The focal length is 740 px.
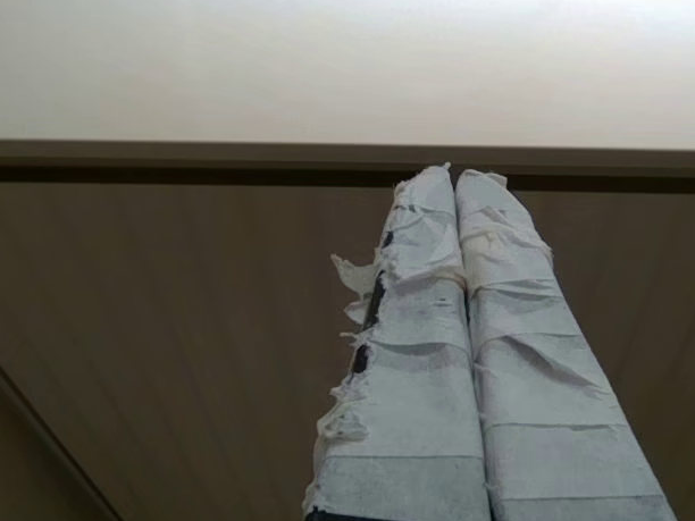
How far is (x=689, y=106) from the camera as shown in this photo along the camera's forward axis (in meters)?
0.464

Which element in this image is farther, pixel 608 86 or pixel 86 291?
pixel 86 291

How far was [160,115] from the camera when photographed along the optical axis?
0.486m

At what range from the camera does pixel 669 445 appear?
28.85 inches

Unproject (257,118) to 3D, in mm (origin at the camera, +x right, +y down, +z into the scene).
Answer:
(-57, -91, 479)

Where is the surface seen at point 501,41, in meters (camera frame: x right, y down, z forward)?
(0.111, -0.157, 0.522)

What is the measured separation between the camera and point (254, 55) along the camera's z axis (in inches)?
20.74

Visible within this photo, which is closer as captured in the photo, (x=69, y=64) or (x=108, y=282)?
(x=69, y=64)

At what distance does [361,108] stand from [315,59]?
0.214 ft

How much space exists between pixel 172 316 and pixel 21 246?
0.126 metres

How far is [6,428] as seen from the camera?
83.6 cm

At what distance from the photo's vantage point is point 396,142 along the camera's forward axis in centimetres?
45.6

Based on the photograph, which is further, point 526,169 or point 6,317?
point 6,317

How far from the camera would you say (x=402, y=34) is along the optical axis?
53.5 centimetres

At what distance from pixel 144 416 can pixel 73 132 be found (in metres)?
0.381

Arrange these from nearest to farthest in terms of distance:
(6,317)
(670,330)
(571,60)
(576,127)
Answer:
1. (576,127)
2. (571,60)
3. (670,330)
4. (6,317)

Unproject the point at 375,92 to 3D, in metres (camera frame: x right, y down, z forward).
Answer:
(0.019, -0.112, 0.491)

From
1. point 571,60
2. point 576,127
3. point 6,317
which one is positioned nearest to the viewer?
point 576,127

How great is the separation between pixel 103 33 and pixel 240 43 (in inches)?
4.18

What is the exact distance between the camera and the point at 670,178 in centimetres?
46.4

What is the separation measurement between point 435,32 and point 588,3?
12.4 cm

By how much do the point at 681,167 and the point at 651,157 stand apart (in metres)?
0.022

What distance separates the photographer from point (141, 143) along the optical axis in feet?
1.552
